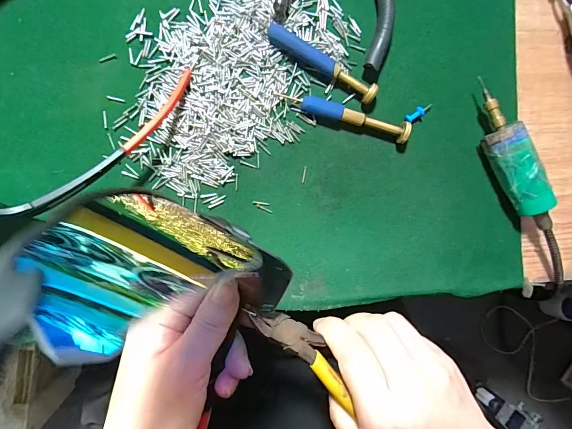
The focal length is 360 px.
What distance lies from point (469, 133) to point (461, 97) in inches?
1.09

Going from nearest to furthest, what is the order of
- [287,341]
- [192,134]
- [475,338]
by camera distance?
[287,341] → [192,134] → [475,338]

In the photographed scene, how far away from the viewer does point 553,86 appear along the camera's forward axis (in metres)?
0.28

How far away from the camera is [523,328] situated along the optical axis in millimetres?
1123

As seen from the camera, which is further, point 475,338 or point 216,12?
point 475,338

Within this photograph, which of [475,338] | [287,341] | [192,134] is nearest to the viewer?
[287,341]

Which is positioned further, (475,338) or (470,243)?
(475,338)

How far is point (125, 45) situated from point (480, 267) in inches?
11.96

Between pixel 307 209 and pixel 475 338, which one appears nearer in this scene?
pixel 307 209

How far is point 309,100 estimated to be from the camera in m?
0.25

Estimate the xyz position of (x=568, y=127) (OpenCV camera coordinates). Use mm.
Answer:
(224, -69, 285)

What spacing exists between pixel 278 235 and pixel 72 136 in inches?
6.17

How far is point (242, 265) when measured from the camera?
203 millimetres

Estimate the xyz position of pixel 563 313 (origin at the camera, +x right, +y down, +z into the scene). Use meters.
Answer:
(0.820, 0.293, 1.062)

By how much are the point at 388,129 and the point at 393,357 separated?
0.15 meters

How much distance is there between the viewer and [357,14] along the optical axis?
0.26 m

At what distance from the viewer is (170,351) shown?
7.33 inches

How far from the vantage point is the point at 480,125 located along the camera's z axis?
0.898ft

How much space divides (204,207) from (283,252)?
0.214 feet

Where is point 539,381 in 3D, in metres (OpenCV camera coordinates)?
(0.818, 0.536, 1.157)

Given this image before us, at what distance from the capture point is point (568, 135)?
0.933 feet

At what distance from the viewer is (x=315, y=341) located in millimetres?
213

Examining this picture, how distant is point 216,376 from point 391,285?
141mm
